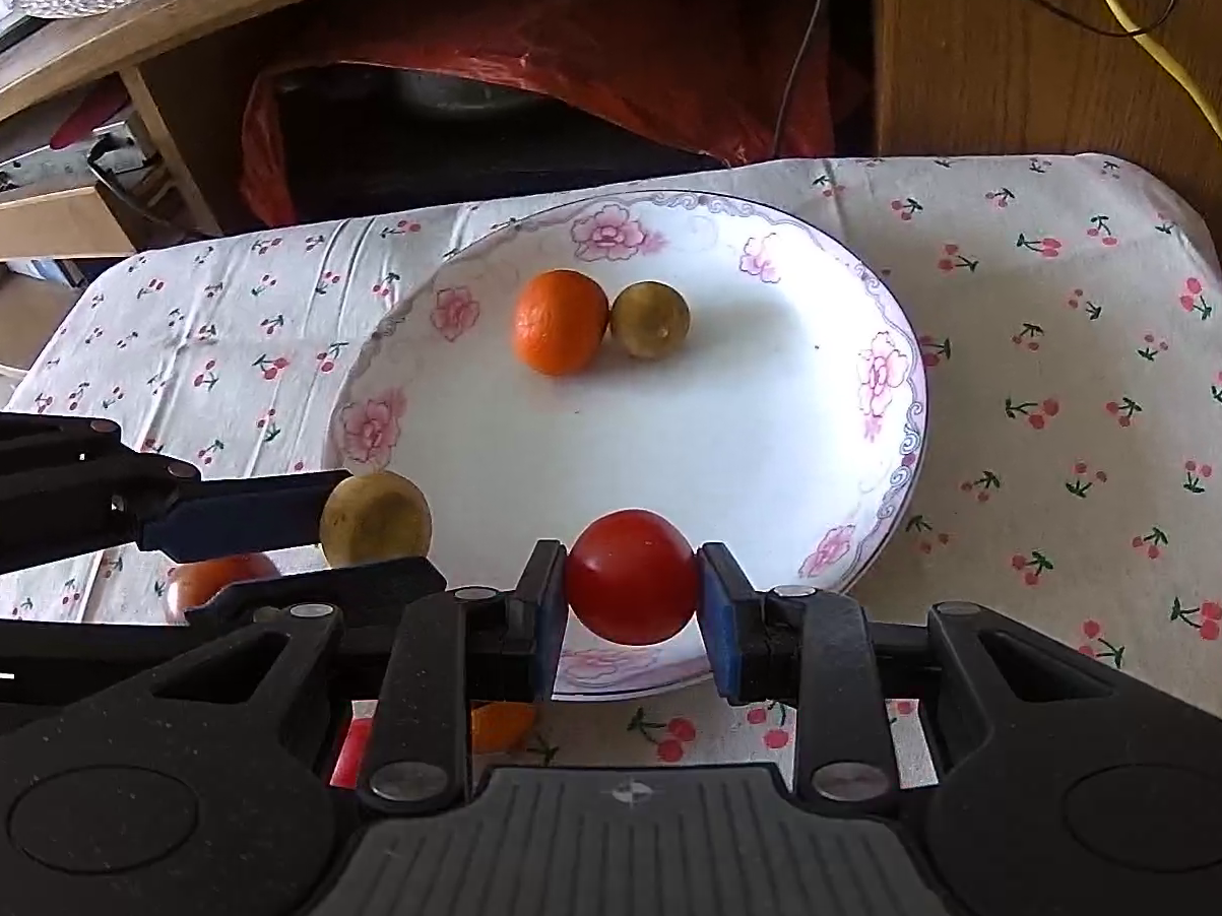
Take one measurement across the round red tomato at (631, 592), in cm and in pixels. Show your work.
Physical size ≈ 2.6 cm
Edges: (631, 510), (631, 646)
Size in pixels = 646 - 510 = 136 px
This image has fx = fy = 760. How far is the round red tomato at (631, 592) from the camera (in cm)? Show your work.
Depth = focal length · physical size / size in pixels = 760 · 2.6 / 136 = 14.5 cm
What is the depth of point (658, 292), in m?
0.246
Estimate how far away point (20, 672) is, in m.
0.082
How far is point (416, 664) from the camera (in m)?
0.080
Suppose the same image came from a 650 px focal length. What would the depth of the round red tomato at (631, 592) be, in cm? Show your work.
Depth = focal length · physical size / size in pixels = 650 · 2.6 / 136 = 12.4 cm
